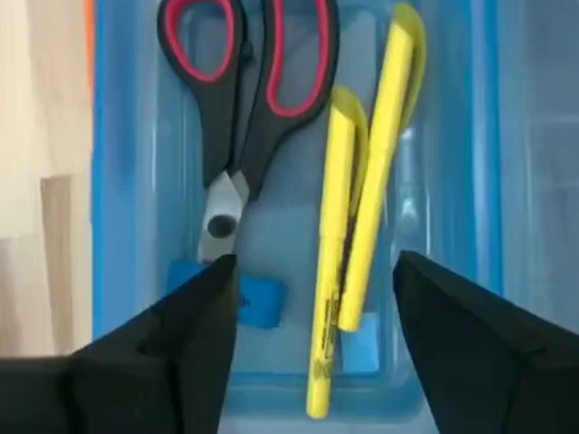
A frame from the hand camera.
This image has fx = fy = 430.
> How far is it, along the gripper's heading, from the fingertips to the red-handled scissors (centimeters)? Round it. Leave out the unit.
8
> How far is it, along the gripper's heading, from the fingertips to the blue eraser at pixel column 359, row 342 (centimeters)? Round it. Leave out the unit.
5
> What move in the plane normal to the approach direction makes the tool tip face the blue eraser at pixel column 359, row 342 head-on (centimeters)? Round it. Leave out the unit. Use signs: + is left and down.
-2, 6
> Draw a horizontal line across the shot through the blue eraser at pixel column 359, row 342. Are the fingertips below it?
no
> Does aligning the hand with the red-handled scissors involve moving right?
no
